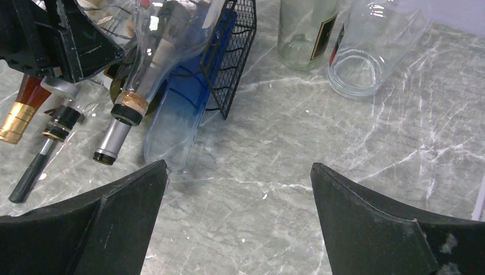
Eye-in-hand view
1. With only the camera's flash lighting them and equally reflective surfaces, which should I tell someone will look dimmer, the black cap at pixel [123, 113] or the black handle?
[A] the black cap [B] the black handle
[B]
2. If the black handle and the black cap at pixel [123, 113] were slid sideways until both sat on one line of sight from the camera, which would be hidden behind the other, the black handle or the black cap at pixel [123, 113]?
[A] the black cap [B] the black handle
[B]
3. From the camera's view, is it untrue that the black handle is not to the left of the black cap at pixel [123, 113]?
[A] yes [B] no
[A]
4. Pushing the black handle from its left side in the image, would it travel toward the middle or the edge of the photo?
[A] the middle [B] the edge
[A]
5. With y pointing up, when moving the mouse from the black cap at pixel [123, 113] to the black handle, is the vertical offset negative or positive?
[A] negative [B] positive
[A]
6. To back off from the black cap at pixel [123, 113], should the gripper head right or left in the camera's view?
[A] left [B] right
[B]
